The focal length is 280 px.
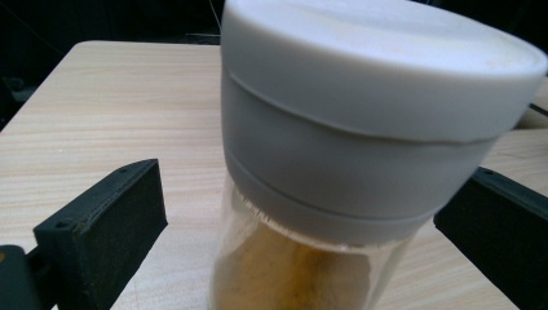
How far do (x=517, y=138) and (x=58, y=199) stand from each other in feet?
1.366

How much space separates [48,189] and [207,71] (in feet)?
0.713

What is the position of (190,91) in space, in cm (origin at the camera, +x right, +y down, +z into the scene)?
(-8.7, -6.7, 29.4)

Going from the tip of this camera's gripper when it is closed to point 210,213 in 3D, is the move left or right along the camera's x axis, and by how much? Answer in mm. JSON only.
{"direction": "left", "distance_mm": 48}

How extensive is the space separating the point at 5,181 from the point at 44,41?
191.4cm

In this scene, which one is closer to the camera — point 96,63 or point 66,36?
point 96,63

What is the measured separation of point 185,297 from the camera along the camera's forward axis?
130 mm

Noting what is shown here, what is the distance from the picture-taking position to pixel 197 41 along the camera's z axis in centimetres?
199.2

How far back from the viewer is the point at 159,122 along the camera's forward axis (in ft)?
0.790

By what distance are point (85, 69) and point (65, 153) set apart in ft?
0.489

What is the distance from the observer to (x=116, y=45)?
36.6cm

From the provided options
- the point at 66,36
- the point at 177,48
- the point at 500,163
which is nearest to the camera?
the point at 500,163

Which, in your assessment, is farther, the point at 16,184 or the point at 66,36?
the point at 66,36

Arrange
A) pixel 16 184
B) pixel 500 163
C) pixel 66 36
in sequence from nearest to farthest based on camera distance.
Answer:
pixel 16 184 → pixel 500 163 → pixel 66 36

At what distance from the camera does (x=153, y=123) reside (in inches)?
9.38

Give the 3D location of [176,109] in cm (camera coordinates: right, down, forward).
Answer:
(-9.1, -4.3, 26.2)

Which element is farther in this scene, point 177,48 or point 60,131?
point 177,48

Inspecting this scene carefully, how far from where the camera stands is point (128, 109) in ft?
0.826

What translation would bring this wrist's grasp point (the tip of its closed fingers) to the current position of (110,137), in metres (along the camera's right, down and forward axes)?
(-0.137, -0.021, 0.104)

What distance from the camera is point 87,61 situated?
1.038ft

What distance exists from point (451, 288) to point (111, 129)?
255mm

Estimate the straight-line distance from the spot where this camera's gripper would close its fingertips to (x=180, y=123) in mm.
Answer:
162

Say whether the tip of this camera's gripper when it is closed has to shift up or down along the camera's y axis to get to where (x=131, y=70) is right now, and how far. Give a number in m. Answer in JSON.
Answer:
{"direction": "up", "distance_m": 0.104}

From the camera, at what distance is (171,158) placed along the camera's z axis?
20.5 centimetres

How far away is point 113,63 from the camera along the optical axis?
321mm

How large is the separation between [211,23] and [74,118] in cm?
192.0

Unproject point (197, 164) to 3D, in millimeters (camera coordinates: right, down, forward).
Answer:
(-55, 7, 202)
